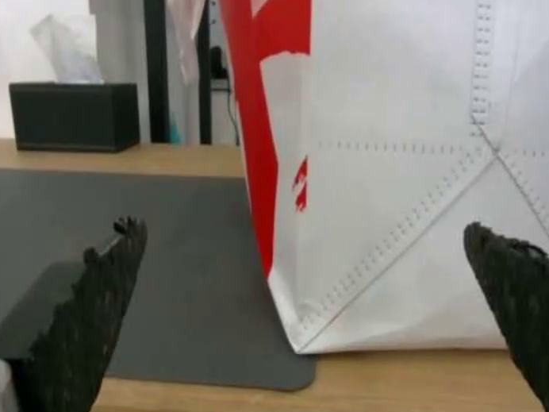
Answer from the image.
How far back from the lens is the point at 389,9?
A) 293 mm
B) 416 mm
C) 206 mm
C) 206 mm
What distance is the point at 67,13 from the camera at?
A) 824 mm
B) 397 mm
A) 824 mm
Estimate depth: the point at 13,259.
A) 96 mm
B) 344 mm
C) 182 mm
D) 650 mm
B) 344 mm
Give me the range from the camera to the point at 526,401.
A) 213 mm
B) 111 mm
A) 213 mm
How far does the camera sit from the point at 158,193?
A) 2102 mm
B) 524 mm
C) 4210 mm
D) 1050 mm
B) 524 mm
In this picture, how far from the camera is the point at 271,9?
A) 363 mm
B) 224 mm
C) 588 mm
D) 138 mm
B) 224 mm
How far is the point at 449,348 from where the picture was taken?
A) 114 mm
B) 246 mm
B) 246 mm
